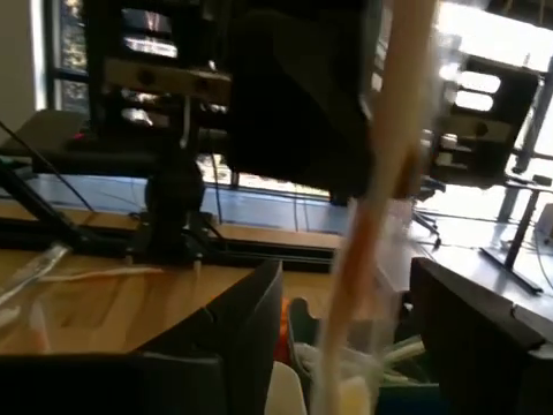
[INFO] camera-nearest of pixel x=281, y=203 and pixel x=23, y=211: Pixel x=23, y=211
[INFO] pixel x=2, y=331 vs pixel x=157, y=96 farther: Pixel x=2, y=331
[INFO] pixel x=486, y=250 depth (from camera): 316.4 cm
